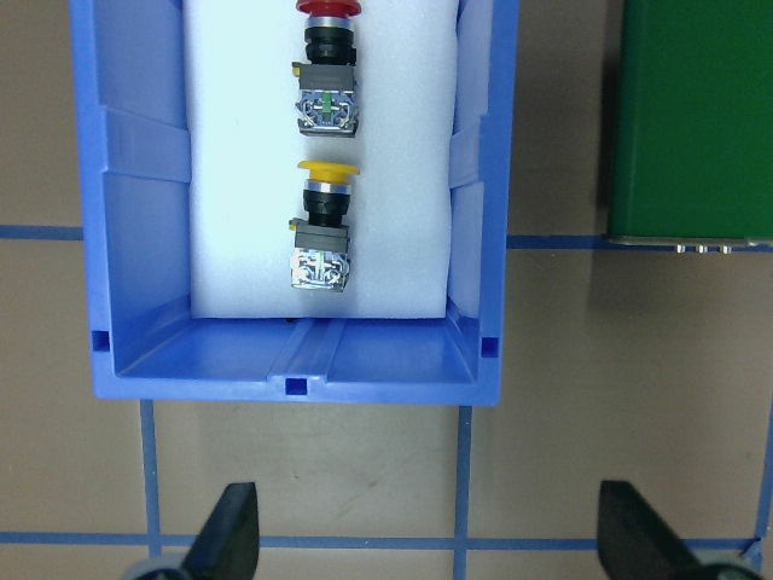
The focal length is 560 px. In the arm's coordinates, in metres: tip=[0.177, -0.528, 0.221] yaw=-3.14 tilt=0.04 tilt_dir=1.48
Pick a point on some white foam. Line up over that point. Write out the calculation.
White foam: at (243, 42)
Where the gripper would land: (412, 350)
Gap right in the picture ≈ -0.105 m
Gap up in the picture ≈ 0.186 m
Picture right, in the arm's axes = (cos(yaw), sin(yaw)) = (cos(-3.14), sin(-3.14)) = (-1.000, -0.002)
Picture up, in the arm's axes = (-sin(yaw), cos(yaw)) = (0.002, -1.000)
Move = gap right × picture right + gap up × picture up = -0.105 × (-1.000, -0.002) + 0.186 × (0.002, -1.000) = (0.105, -0.186) m
Target = tip + move = (0.177, -0.528) + (0.105, -0.186) = (0.282, -0.714) m
Length of the move = √(0.105² + (-0.186)²) = 0.214 m
Already lined up (within 0.02 m)? 0.214 ≥ 0.02, so no
